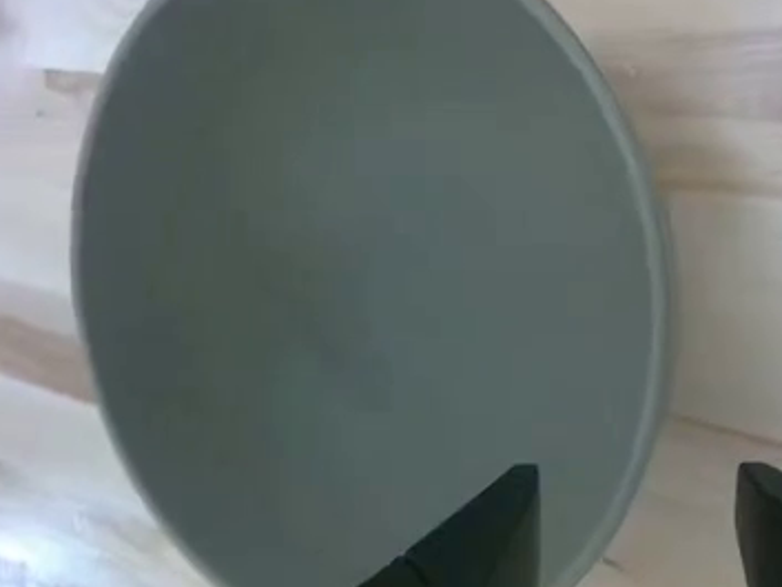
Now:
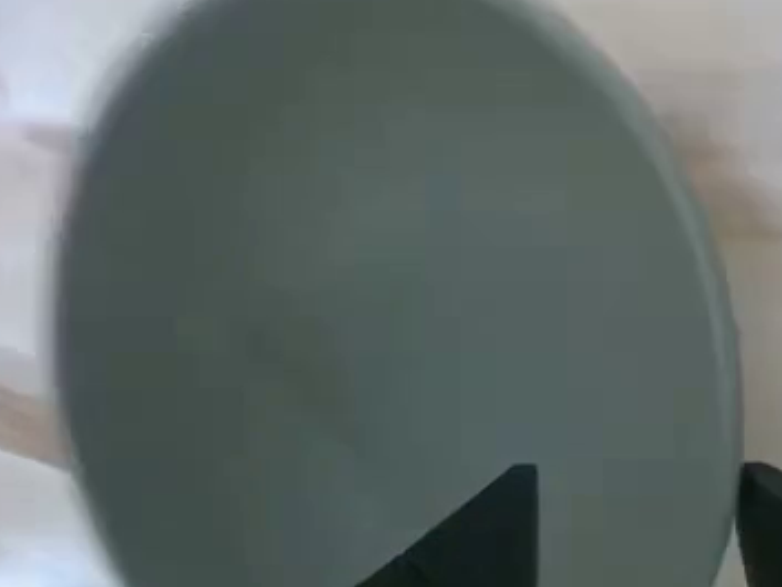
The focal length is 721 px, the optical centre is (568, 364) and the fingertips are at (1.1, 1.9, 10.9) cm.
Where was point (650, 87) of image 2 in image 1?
[615, 46]
